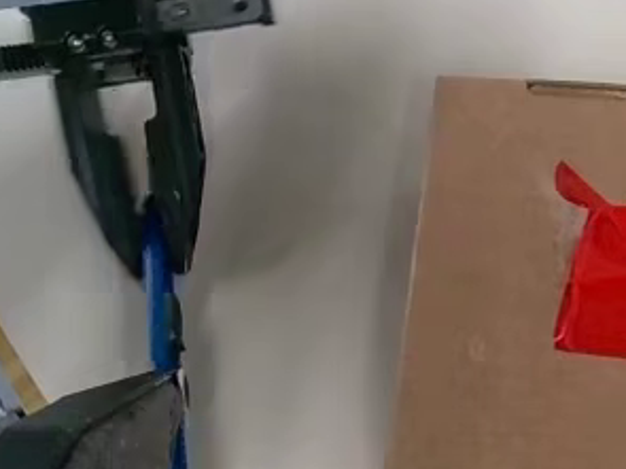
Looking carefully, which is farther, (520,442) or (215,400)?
(215,400)

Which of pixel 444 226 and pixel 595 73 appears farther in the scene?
pixel 595 73

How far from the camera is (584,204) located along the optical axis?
22.9cm

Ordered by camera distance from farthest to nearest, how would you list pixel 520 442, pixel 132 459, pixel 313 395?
pixel 313 395
pixel 520 442
pixel 132 459

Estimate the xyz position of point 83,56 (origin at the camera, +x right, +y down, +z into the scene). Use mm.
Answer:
(-71, -55, 284)

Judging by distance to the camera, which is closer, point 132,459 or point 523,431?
point 132,459

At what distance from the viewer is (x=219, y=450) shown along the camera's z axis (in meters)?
0.27

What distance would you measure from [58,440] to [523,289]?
0.16 metres

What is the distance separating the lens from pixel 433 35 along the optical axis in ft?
1.18

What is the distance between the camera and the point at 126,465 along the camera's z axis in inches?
3.31

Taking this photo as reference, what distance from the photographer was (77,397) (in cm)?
8.7

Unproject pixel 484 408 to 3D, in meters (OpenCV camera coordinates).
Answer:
(0.042, 0.043, 0.202)

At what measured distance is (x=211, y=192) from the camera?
0.33 metres

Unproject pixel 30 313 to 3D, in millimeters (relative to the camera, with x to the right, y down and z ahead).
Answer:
(-97, 28, 307)

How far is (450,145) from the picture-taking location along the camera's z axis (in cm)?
24.8

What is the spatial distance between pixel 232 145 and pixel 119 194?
6.3 cm

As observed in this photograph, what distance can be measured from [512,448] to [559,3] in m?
0.23

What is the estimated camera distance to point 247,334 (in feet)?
0.97

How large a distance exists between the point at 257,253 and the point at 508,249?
113 millimetres

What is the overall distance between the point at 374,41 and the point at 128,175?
0.12 metres

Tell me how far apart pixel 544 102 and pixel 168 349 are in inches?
5.52

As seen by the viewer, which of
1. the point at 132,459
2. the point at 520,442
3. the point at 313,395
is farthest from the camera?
the point at 313,395

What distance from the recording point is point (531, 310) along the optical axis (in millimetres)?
215
